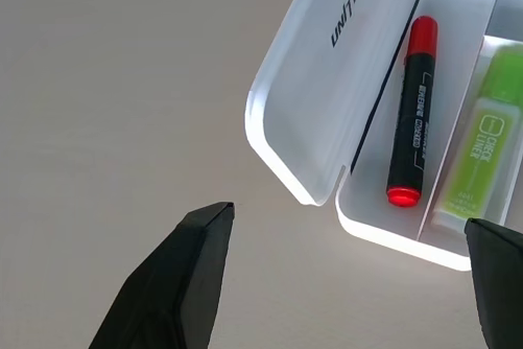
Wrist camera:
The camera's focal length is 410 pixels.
<question>Depth to the marker at (412, 114), please. In mm, please. Format: JSON</question>
<answer>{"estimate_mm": 227}</answer>
<question>For my lab report, what is the width of the marker at (412, 114), in mm? Format: JSON</question>
<answer>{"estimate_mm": 17}</answer>
